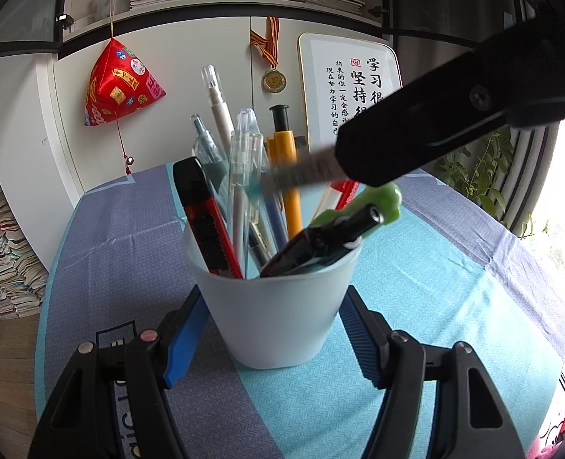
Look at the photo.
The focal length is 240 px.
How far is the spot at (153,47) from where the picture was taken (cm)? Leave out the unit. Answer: 35.7
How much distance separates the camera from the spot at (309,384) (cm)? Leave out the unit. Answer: 11.9
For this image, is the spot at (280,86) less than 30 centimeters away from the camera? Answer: nope
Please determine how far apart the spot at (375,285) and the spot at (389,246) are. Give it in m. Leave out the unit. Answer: 0.055
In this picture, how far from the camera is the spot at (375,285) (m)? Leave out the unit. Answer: 0.180
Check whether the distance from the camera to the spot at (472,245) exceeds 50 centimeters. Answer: nope
